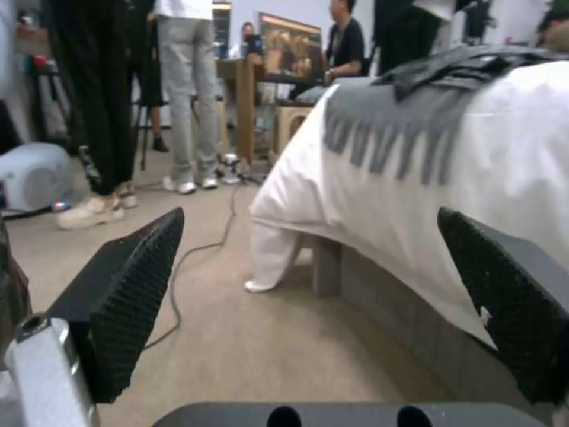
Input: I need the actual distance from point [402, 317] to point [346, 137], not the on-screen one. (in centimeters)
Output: Approximately 40.8 cm.
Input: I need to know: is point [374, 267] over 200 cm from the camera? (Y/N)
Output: N.
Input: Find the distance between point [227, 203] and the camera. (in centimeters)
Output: I'd say 181.0 cm.
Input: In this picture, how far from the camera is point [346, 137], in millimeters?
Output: It's roughly 755 mm from the lens.
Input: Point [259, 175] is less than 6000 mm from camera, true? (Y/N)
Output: Y.
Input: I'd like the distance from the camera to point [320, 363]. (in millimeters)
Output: Approximately 760 mm.
